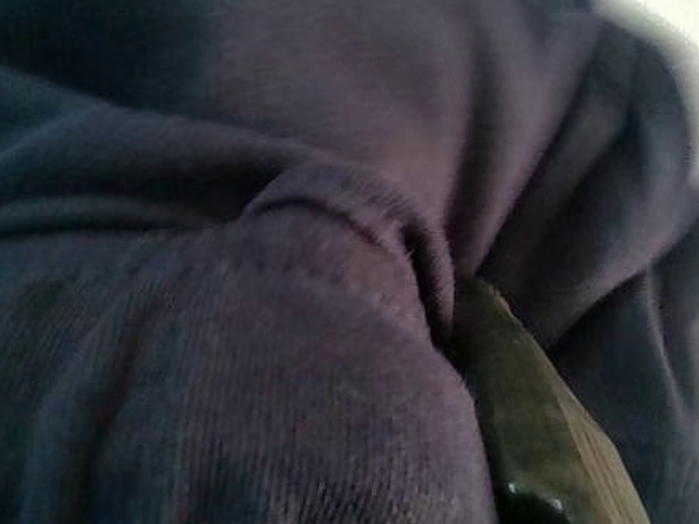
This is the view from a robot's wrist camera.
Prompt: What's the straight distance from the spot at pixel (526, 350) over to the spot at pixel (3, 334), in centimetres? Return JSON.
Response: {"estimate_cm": 5.5}

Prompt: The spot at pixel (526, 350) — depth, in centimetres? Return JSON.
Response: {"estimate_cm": 7.3}

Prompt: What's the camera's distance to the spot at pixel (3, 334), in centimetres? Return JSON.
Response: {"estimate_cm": 6.2}

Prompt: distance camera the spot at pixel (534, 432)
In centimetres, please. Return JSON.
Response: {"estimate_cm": 6.2}

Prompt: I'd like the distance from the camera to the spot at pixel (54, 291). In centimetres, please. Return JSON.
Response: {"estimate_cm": 6.5}

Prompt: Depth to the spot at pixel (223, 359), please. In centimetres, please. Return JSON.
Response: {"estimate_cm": 5.7}

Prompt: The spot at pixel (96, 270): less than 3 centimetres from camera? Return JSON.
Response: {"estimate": false}

